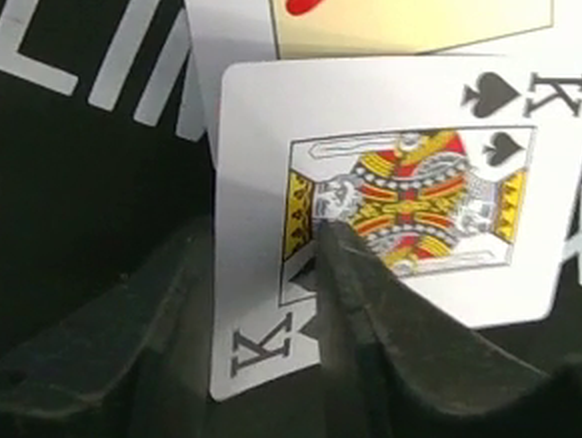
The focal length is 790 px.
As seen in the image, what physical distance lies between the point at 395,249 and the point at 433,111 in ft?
0.094

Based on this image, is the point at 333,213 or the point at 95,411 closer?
the point at 95,411

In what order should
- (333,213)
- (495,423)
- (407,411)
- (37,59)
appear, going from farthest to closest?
(333,213) → (37,59) → (407,411) → (495,423)

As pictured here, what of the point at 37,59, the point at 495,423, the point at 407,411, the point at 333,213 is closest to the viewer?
the point at 495,423

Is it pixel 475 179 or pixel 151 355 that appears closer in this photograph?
pixel 151 355

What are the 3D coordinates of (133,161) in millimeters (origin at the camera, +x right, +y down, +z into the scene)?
(-29, -11, 142)

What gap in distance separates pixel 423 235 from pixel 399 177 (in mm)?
14

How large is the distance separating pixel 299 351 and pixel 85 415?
4.30 inches

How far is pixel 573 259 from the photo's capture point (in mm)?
183

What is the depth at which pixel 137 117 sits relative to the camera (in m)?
0.139

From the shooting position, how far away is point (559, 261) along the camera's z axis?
0.585 ft

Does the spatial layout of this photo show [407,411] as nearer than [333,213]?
Yes

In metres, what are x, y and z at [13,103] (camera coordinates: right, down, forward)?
(-0.047, -0.020, 0.131)

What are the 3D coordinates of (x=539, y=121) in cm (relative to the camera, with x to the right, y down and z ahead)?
(5.0, -2.0, 16.0)

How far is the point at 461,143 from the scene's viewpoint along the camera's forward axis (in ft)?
0.504

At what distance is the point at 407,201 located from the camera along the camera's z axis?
154mm

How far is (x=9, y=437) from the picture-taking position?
0.044 m

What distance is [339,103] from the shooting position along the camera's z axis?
144 mm

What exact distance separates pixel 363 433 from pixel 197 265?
45 mm

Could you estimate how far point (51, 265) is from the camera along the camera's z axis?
5.74 inches

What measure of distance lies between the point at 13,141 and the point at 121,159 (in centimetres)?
1.9

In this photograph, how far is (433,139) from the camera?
0.151 metres

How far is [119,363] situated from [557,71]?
0.115m
